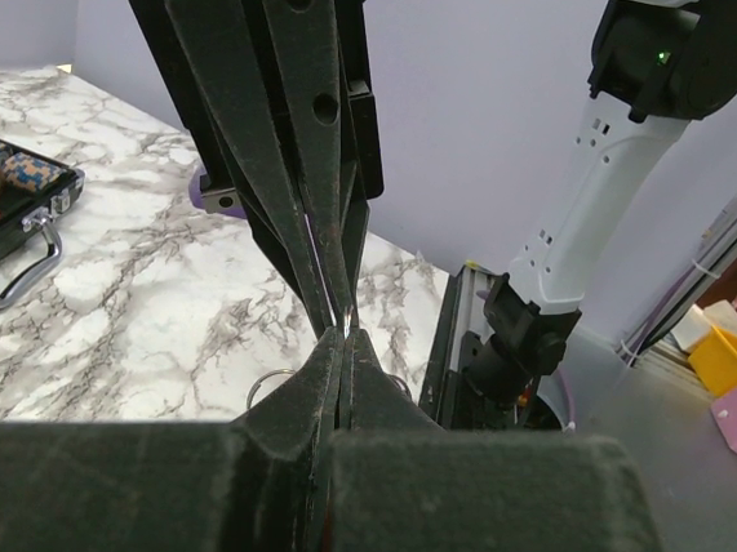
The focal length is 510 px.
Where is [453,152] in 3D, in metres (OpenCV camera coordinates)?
(0.130, -0.188, 0.770)

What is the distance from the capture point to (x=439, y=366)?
58.8 centimetres

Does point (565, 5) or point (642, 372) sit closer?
point (565, 5)

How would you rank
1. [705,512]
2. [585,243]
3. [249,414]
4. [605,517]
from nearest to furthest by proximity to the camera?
[605,517] → [249,414] → [585,243] → [705,512]

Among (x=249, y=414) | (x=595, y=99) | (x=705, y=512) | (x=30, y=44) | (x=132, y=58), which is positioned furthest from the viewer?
(x=132, y=58)

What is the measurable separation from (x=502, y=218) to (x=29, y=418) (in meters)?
0.666

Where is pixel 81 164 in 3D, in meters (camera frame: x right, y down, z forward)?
(-0.348, -0.136, 0.609)

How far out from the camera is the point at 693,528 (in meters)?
0.539

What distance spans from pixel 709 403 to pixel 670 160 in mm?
414

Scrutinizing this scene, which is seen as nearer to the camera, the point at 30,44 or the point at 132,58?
the point at 30,44

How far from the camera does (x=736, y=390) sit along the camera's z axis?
2.517 feet

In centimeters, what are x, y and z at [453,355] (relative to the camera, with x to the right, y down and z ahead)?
(10.4, 9.7, 61.7)

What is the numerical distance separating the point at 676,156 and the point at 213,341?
0.641 metres

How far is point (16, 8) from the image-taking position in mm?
703

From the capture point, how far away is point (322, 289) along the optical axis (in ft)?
0.539

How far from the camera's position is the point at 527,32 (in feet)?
2.207

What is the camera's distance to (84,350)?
0.399 m

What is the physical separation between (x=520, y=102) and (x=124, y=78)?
644 millimetres

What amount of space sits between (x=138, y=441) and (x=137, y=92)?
0.953 metres

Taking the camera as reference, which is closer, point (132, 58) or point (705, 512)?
point (705, 512)

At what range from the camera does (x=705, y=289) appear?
2.412 ft

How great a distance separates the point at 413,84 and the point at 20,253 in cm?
54.4

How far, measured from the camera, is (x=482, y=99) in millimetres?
726
